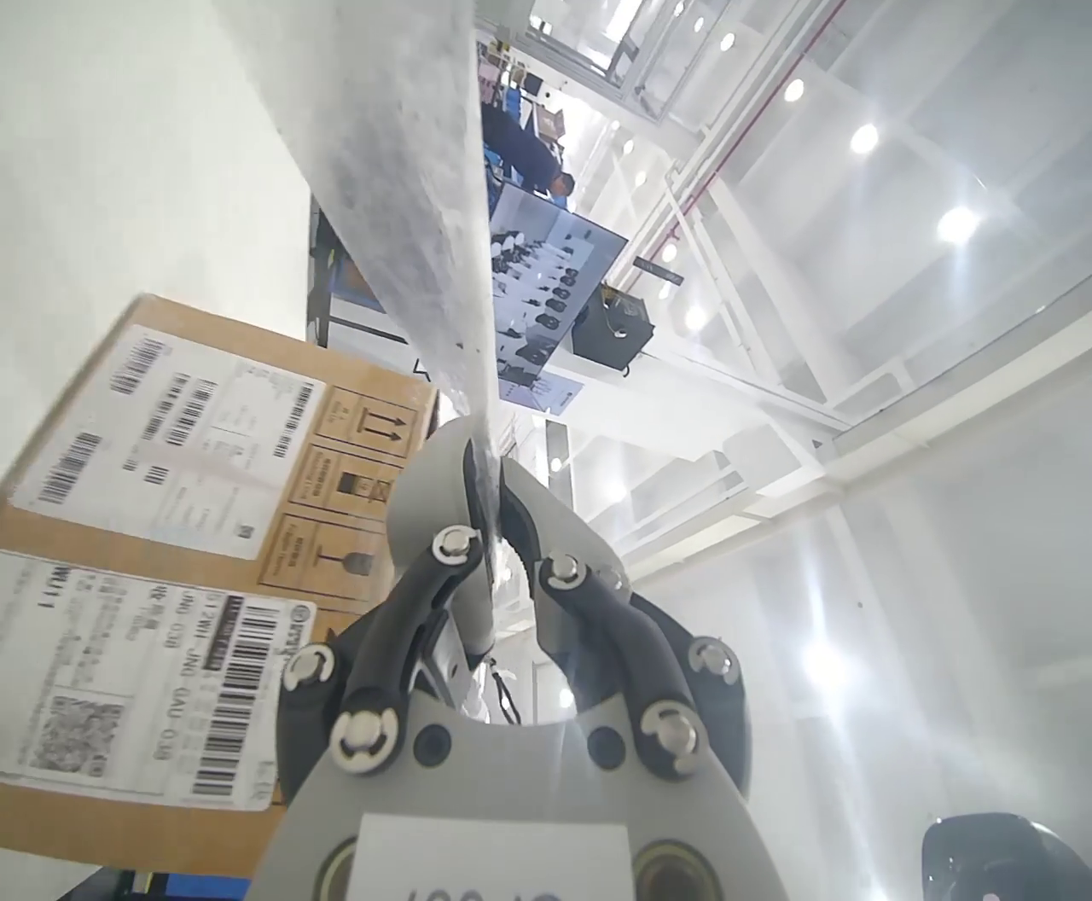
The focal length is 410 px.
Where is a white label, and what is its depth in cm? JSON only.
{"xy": [142, 689], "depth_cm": 13.7}
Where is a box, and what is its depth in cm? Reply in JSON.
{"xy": [194, 508], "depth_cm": 17.0}
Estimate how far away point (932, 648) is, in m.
3.320
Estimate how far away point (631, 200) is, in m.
5.207
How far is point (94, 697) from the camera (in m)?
0.129
